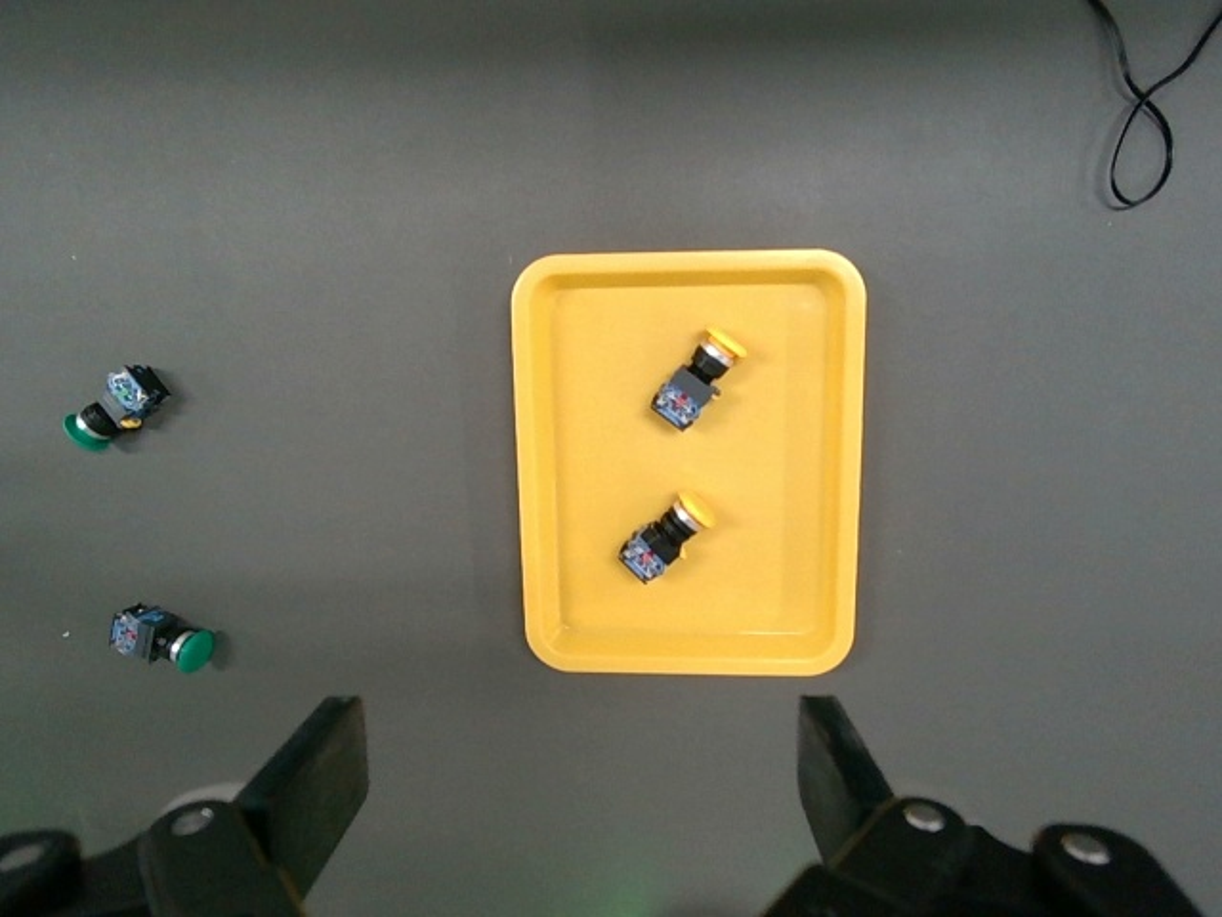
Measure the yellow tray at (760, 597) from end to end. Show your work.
Actual size: about 33.0 cm
Edge pixels: (688, 253), (688, 673)
Size in the image = 673 - 253 = 420 px
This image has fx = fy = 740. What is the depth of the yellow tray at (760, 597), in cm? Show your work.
Distance = focal length * actual size / size in the image = 740 * 33.0 / 420 = 58.1 cm
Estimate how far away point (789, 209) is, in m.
0.561
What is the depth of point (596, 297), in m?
0.582
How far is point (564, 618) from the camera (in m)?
0.631
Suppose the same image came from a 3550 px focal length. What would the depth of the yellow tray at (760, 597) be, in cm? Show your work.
Distance = focal length * actual size / size in the image = 3550 * 33.0 / 420 = 278.9 cm
